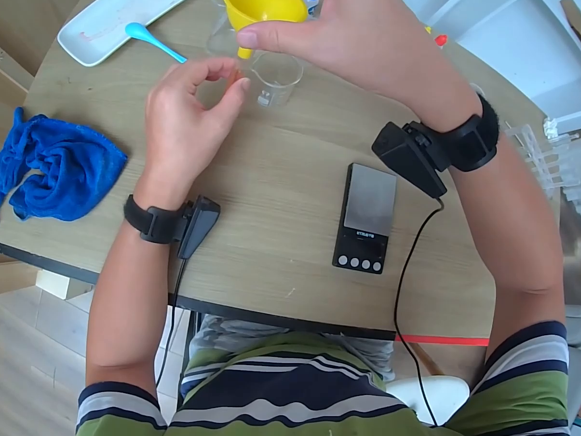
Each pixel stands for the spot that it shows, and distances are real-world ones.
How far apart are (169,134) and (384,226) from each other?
286 millimetres

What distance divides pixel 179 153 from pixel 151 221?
70 mm

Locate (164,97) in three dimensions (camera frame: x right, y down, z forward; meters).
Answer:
(-0.106, -0.106, 0.224)

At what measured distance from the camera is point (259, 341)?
1.436 ft

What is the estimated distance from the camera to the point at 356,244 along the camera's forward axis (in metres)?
0.38

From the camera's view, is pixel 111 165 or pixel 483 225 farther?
pixel 111 165

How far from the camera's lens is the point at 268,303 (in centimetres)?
36.4

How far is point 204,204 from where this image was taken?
0.30 metres

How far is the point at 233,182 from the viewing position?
36.8cm

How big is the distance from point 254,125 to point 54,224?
303mm

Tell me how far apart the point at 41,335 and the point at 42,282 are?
1.323 ft

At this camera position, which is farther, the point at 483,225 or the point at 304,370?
the point at 304,370

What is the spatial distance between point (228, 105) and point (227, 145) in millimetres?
114

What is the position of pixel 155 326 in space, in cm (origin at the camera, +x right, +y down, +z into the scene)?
(-15.5, 12.3, 29.9)

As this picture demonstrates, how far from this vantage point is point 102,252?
1.046 feet

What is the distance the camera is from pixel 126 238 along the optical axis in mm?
264

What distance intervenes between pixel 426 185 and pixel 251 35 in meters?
0.17

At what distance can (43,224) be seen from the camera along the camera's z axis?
0.977 ft

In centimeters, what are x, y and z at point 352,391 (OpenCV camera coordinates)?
(7.9, 20.6, 30.7)

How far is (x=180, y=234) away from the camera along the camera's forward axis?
296 mm
